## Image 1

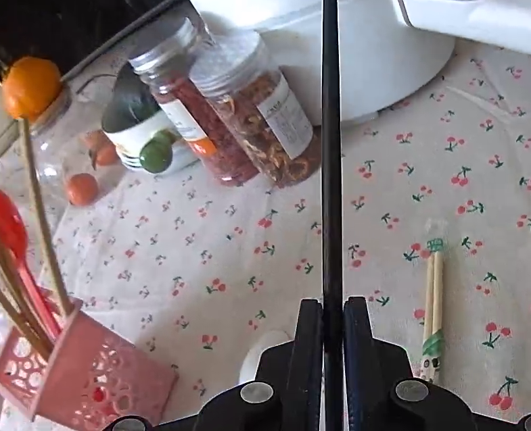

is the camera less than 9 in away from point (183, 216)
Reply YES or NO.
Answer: NO
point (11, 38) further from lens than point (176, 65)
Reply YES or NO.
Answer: YES
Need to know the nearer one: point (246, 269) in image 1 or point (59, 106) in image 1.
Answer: point (246, 269) in image 1
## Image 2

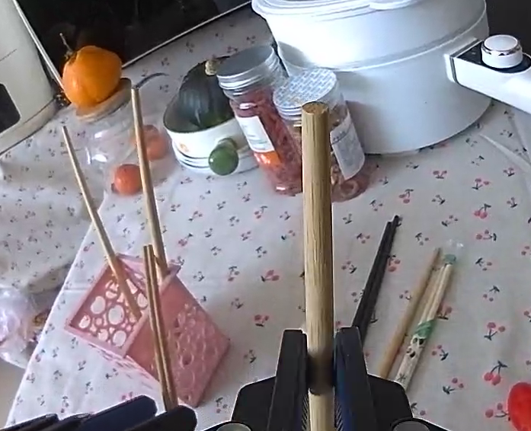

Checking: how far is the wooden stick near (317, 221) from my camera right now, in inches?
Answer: about 4.4 in
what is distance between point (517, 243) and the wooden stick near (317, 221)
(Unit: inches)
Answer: about 11.4 in
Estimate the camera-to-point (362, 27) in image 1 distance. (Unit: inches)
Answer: about 10.7 in
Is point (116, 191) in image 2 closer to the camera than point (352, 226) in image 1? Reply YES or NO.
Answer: NO
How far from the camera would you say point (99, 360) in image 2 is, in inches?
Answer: about 16.7 in
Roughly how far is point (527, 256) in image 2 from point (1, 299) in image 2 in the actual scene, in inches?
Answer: about 31.7 in
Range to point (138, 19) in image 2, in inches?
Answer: about 24.2 in
